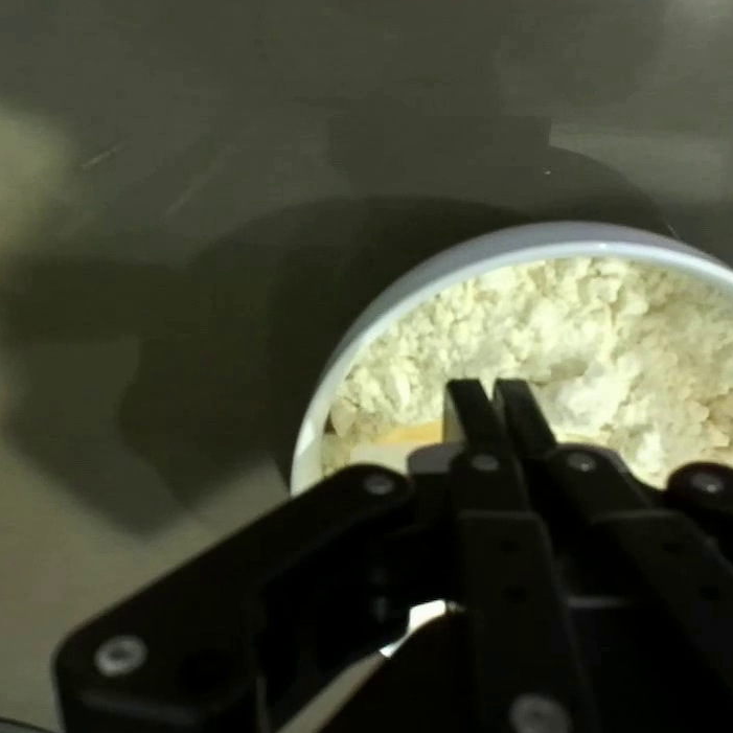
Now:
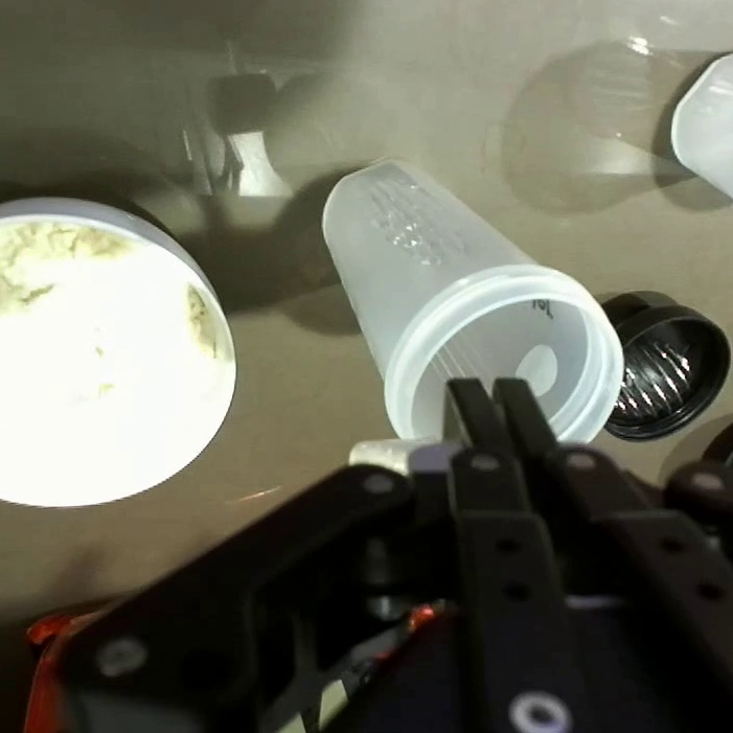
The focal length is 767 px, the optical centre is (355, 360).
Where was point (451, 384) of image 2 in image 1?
moved
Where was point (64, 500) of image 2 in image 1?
hidden
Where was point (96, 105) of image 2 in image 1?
[641, 88]
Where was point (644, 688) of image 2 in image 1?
on the gripper
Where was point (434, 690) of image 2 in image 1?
on the gripper
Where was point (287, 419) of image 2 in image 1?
out of view
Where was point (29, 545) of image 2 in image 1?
hidden
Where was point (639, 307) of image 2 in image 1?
out of view
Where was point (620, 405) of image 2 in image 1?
out of view
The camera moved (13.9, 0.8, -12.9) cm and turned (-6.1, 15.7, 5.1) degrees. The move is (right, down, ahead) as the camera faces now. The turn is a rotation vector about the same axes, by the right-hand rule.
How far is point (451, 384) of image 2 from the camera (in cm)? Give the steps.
Match in image 1: it moved, so can't triangulate
Depth ≈ 16.9 cm
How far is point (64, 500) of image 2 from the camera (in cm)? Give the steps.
Match in image 1: hidden, so can't triangulate
Depth ≈ 40.1 cm
